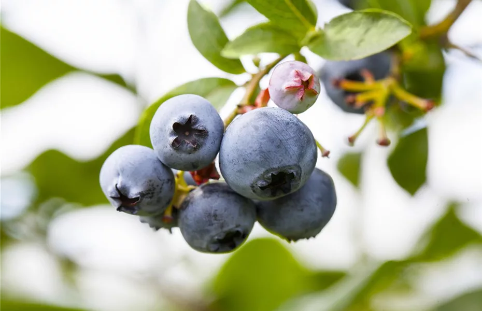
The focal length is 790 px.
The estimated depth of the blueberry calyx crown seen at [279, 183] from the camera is 12.8 cm.
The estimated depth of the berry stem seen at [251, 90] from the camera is 14.1 cm.
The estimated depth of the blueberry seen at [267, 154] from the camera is 12.4 cm.
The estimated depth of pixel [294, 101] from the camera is 12.9 cm.
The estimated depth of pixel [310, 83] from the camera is 12.8 cm.
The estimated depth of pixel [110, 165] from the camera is 13.5 cm.
